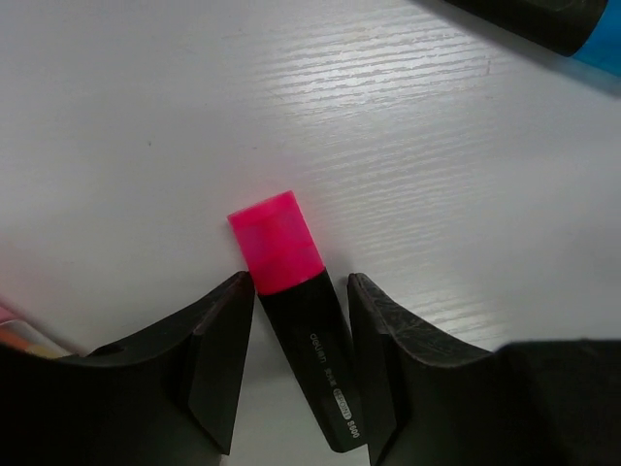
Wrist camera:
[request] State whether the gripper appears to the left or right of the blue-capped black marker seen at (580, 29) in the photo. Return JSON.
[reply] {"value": "left"}
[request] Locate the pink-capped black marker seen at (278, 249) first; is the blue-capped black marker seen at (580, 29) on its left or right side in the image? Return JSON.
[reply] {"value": "right"}
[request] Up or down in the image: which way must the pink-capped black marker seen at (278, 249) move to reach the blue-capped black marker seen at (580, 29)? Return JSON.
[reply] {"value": "up"}
